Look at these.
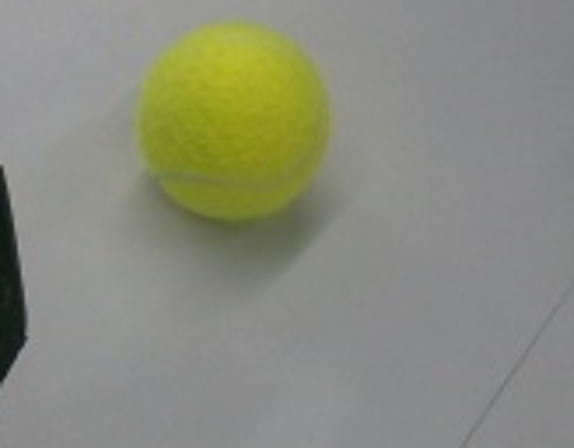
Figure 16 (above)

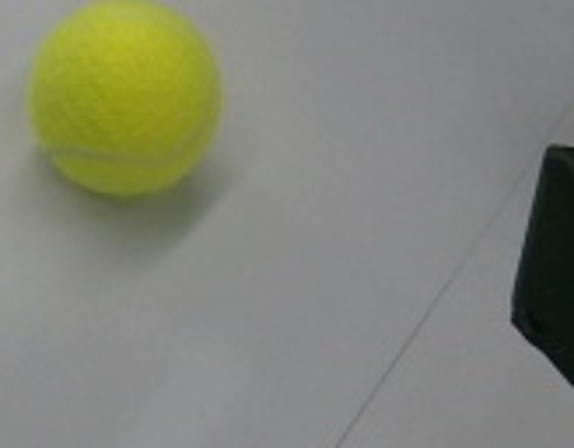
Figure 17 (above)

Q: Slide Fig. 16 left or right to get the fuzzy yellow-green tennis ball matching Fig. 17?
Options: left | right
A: left
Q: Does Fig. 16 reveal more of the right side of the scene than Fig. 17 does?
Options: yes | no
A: no
